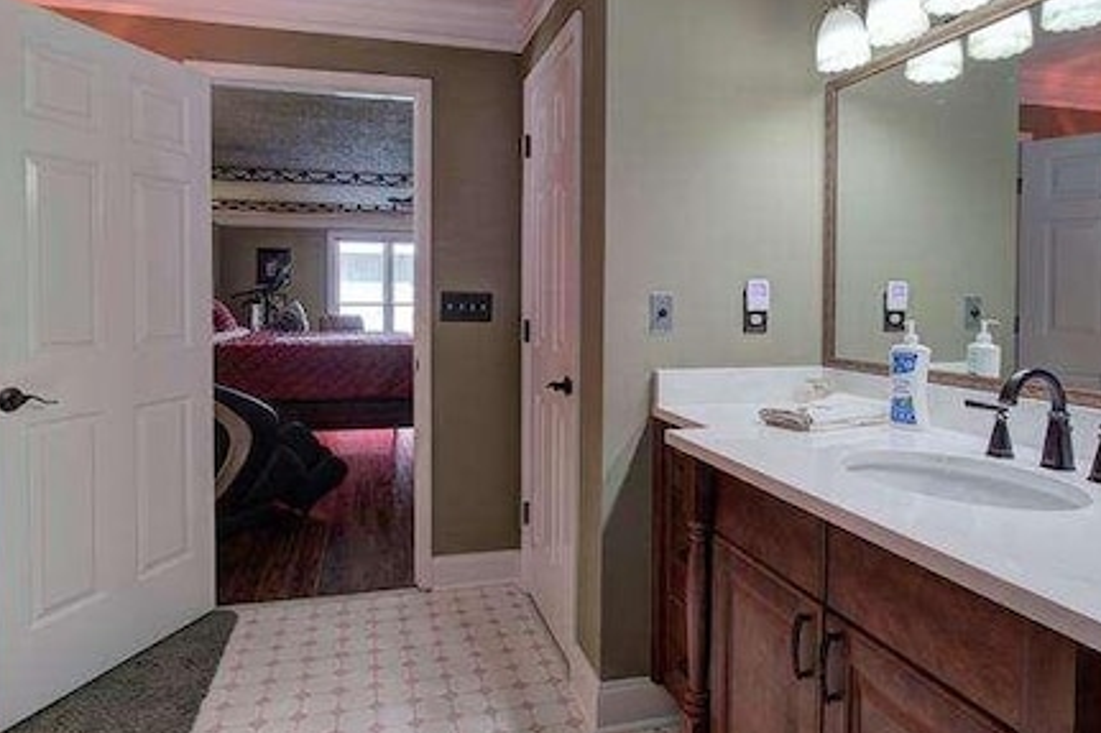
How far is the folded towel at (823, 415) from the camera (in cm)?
166.6
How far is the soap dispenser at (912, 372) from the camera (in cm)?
164.6
